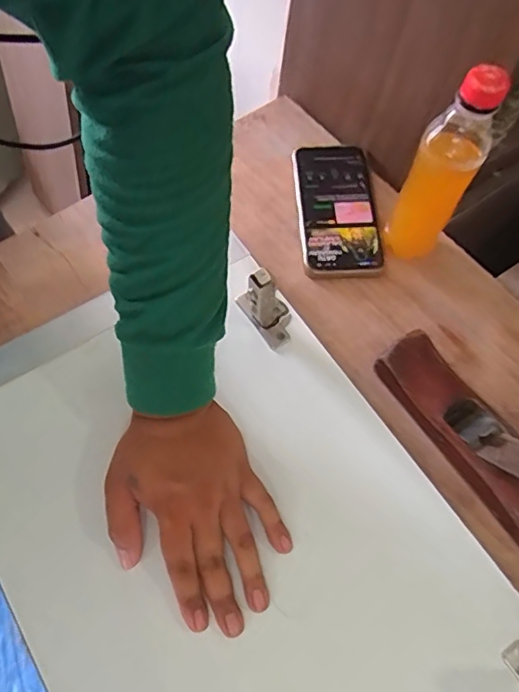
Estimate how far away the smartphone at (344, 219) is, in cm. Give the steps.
Opposite edges: (331, 146), (345, 276)
Real size parallel to the image plane ~ 13.4 cm
Size in the image = sqrt((345 - 331)**2 + (276 - 146)**2) = 131 px
Focal length ~ 520 px
Depth = focal length * real size / size in the image = 520 * 13.4 / 131 = 53.2 cm
